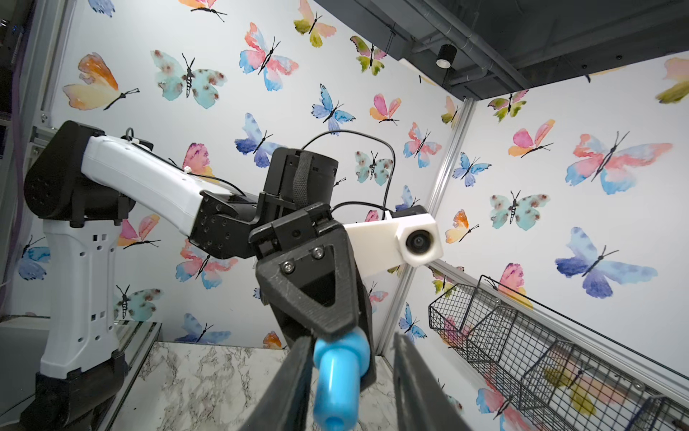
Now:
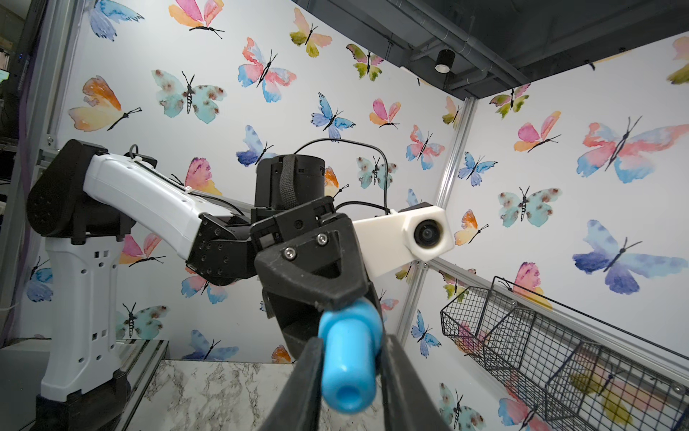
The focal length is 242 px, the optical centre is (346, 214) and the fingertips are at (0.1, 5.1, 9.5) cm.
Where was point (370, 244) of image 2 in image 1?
[363, 249]
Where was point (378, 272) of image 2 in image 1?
[370, 273]
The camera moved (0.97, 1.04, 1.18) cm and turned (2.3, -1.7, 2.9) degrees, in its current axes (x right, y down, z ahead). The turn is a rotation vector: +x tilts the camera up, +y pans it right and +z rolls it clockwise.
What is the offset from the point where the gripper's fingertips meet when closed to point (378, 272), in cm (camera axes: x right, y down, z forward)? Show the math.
Same point in image 1: (370, 273)
Lens distortion: small
With the camera's turn undone = (370, 273) rotated by (-2.3, 1.7, -2.9) degrees = (381, 282)
Shift in y = 282 - 272 = 10 px
Pixels from centre = 282 - 214 = 68 px
Depth = (focal length × move down - pixels from centre × move ahead) / shift = (242 × 1.04 - 68 × 1.18) / 10 = (251.68 - 80.24) / 10 = 171.44 / 10 = 17.1 cm
Right of the camera ≈ 2.3 cm
Down from the camera ≈ 3.9 cm
From the fingertips = (right, down, depth) - fingertips = (2.3, 3.9, 17.1) - (0.1, 5.1, 9.5) = (2.2, -1.2, 7.6) cm
If I closed now, would that point be between the fingertips? no
